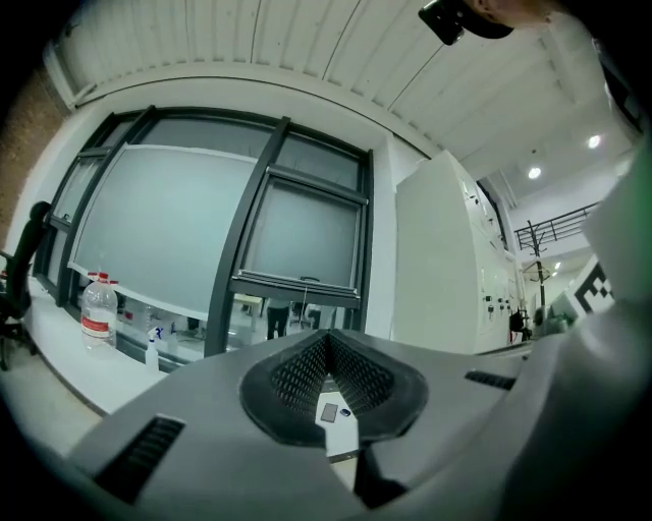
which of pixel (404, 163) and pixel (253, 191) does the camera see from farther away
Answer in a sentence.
Pixel (404, 163) is deeper.
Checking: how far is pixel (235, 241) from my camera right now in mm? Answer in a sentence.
It's roughly 803 millimetres from the lens.
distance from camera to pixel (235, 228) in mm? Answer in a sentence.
That's 814 millimetres.
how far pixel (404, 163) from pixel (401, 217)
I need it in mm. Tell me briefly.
Best guess: 738 millimetres.
